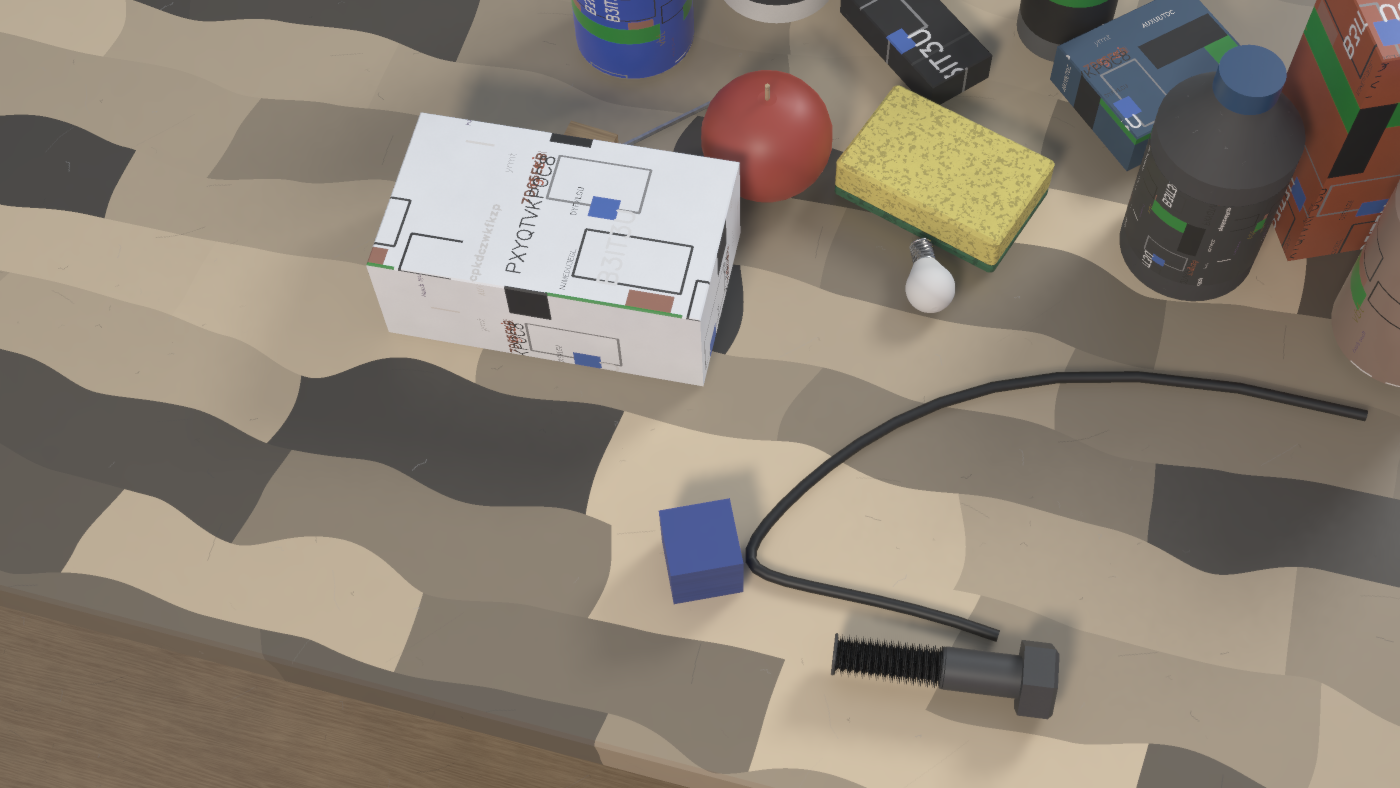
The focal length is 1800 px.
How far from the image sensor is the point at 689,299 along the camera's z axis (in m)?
0.849

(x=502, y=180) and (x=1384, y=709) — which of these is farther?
(x=502, y=180)

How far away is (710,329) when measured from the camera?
0.888 metres

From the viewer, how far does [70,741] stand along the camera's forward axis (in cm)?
157.0

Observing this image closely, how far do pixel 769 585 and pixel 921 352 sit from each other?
14.8 centimetres

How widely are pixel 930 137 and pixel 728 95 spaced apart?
109 millimetres

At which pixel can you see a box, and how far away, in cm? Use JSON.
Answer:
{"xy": [558, 247], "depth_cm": 86.5}

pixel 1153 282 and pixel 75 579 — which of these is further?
pixel 1153 282

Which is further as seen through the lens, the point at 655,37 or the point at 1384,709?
the point at 655,37

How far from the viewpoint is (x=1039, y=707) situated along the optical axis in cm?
79.3

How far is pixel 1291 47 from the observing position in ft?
3.261

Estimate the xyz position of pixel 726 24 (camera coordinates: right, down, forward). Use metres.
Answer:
(0.015, -0.208, 1.012)

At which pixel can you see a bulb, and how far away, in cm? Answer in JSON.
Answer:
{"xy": [928, 279], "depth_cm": 89.8}

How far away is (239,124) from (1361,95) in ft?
1.896

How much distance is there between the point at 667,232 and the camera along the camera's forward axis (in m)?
0.868

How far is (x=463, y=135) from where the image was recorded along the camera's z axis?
899 mm

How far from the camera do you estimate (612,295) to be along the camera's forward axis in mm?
852

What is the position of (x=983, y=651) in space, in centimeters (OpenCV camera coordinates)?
(12.7, 11.5, 80.6)

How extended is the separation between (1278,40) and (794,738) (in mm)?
485
